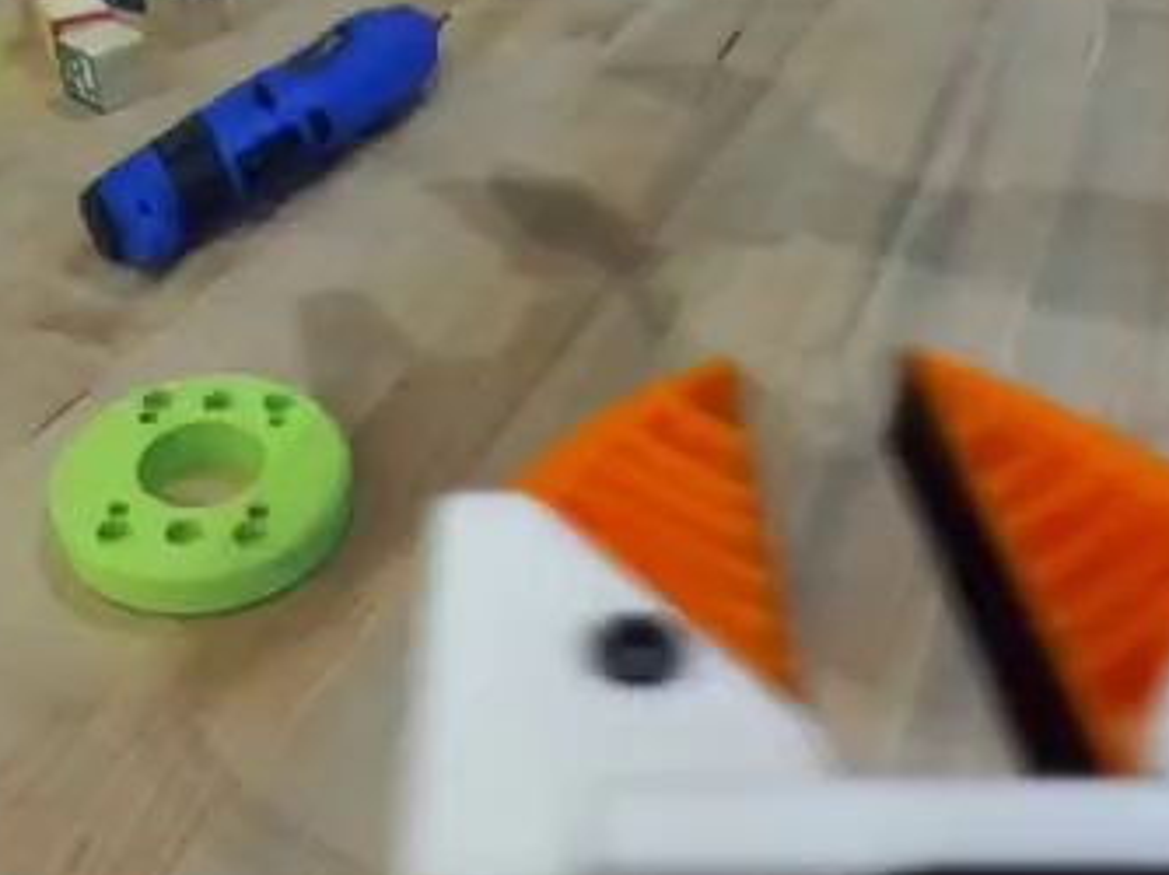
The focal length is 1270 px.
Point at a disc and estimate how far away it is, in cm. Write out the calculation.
Location: (197, 484)
Edges: (50, 495), (348, 495)
Size in pixels = 348 - 50 = 298 px
Physical size ≈ 8.6 cm
Depth = focal length * physical size / size in pixels = 1270 * 8.6 / 298 = 36.7 cm
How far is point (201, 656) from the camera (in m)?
0.35
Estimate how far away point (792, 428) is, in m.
0.43
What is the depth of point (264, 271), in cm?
49.5
